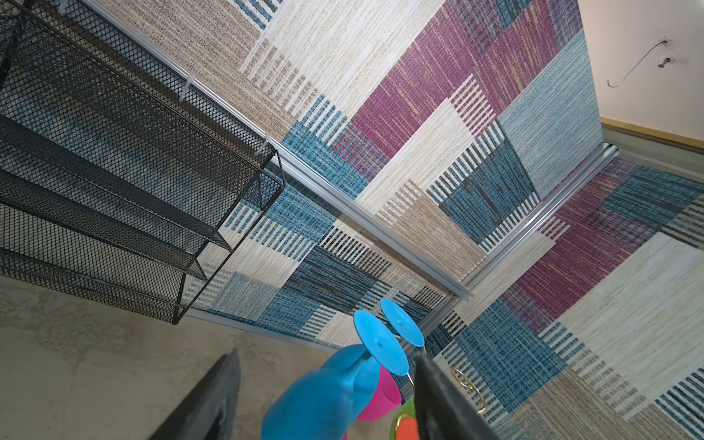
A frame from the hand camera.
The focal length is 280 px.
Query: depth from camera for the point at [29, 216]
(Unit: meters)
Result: 0.374 m
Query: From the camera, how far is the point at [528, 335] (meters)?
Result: 0.829 m
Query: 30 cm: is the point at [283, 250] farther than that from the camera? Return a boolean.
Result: true
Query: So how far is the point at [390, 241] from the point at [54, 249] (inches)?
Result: 24.6 in
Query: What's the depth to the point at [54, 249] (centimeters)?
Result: 39.4 cm
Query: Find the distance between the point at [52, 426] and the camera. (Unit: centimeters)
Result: 30.8 cm
